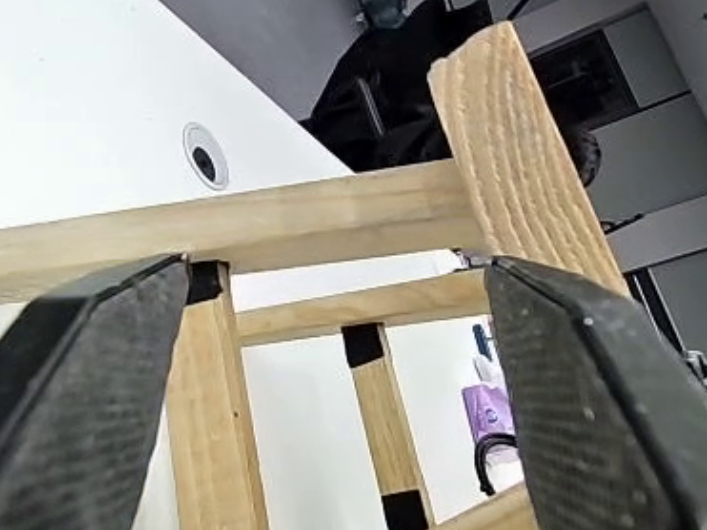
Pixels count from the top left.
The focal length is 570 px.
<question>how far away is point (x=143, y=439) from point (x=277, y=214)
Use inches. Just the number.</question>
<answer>3.4</answer>
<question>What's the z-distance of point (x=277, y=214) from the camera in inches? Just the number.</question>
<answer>6.4</answer>
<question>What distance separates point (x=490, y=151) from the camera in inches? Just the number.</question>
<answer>5.7</answer>
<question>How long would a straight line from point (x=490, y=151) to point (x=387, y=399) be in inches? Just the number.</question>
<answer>7.8</answer>
